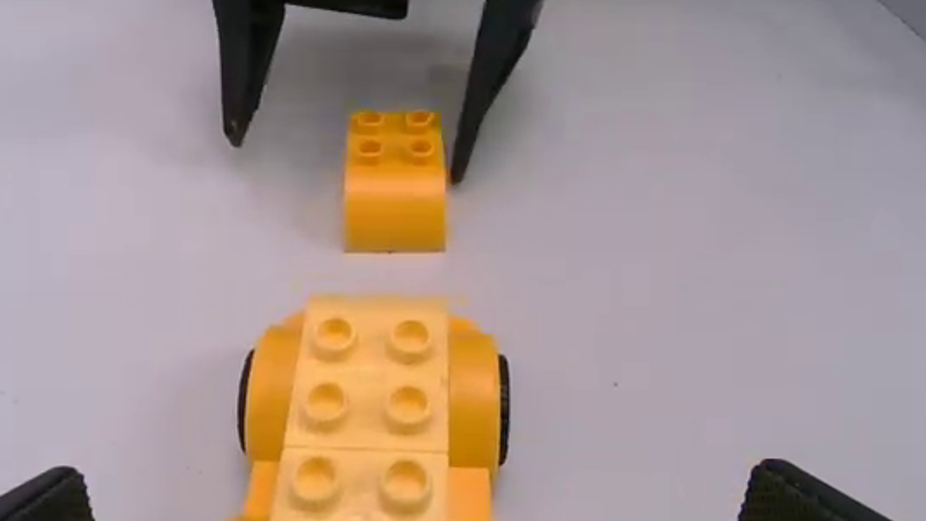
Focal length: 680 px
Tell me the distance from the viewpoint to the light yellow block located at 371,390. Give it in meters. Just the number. 0.14
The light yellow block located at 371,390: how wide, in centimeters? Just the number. 3
